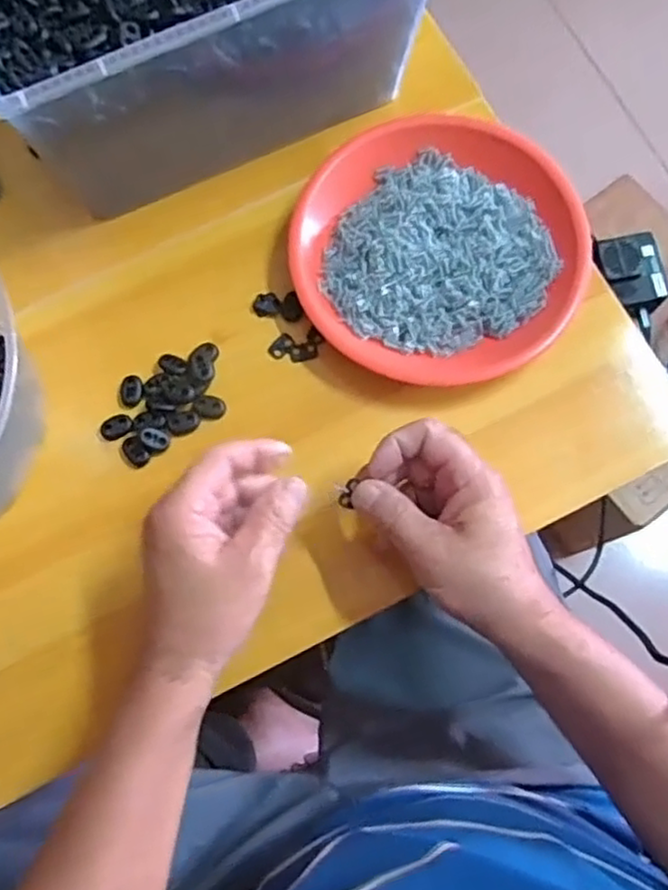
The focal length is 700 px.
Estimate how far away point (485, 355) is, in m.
0.46
